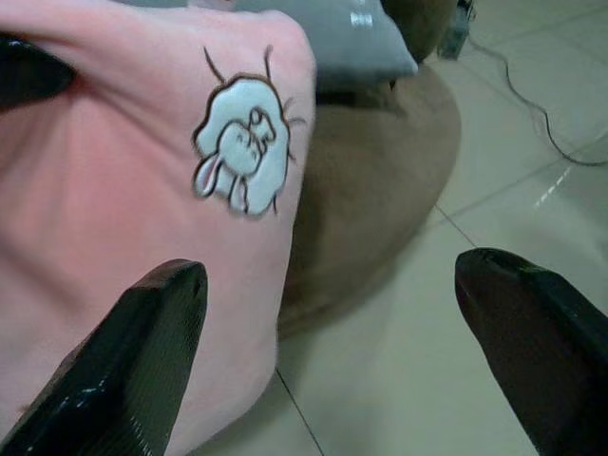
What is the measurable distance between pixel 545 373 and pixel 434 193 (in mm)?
472

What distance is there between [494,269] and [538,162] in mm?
1192

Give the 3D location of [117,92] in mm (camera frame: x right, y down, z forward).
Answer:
(-89, -65, 184)

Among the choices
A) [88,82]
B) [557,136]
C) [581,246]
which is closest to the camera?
[88,82]

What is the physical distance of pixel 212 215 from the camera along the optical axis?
23.3cm

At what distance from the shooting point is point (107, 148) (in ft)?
0.628

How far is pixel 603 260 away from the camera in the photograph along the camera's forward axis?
0.890 meters

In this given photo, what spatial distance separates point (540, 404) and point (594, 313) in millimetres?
20

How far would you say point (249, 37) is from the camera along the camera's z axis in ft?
0.795

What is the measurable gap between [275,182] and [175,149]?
75 millimetres

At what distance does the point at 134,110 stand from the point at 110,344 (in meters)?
0.157

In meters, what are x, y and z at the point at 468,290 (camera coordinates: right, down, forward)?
(0.043, 0.016, 0.098)

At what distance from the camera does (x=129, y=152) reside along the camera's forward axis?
7.74 inches

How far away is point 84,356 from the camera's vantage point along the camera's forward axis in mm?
63

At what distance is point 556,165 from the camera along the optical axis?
107.7 centimetres

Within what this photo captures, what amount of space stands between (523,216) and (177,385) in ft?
3.473

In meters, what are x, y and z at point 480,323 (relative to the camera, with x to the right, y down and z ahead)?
(0.044, 0.024, 0.094)

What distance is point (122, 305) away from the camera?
75 mm

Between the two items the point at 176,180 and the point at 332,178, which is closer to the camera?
the point at 176,180

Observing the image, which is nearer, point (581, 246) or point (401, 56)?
point (401, 56)

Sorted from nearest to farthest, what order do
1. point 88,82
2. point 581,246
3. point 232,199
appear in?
point 88,82 < point 232,199 < point 581,246

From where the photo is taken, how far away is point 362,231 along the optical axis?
45.5 cm
